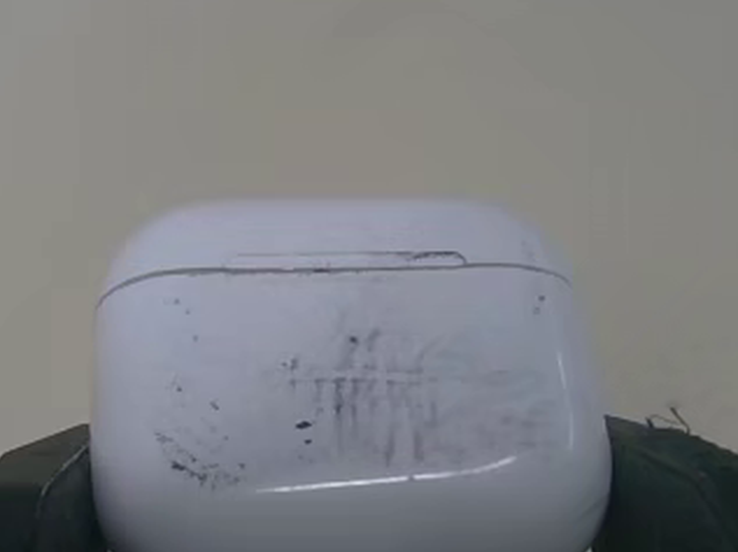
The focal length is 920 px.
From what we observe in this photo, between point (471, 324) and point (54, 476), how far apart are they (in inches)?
1.60

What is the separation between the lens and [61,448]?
0.083m

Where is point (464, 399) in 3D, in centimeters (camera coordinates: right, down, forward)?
(0.8, 1.1, 8.5)

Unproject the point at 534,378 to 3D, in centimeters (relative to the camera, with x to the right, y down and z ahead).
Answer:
(1.5, 1.0, 8.7)

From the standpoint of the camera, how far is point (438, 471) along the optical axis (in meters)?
0.081

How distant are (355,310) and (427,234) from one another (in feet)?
0.039

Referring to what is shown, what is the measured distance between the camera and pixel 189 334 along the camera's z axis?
3.32 inches

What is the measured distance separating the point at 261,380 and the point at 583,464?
0.099ft

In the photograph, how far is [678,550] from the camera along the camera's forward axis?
3.01 inches

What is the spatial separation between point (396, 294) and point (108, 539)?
0.036 meters

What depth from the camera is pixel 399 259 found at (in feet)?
0.299

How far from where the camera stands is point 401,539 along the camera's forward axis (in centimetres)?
8.1

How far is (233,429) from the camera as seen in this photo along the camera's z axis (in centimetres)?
8.1

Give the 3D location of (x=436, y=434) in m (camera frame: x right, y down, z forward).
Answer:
(0.006, 0.014, 0.083)

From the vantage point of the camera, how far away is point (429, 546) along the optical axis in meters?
0.081

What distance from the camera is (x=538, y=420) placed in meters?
0.085
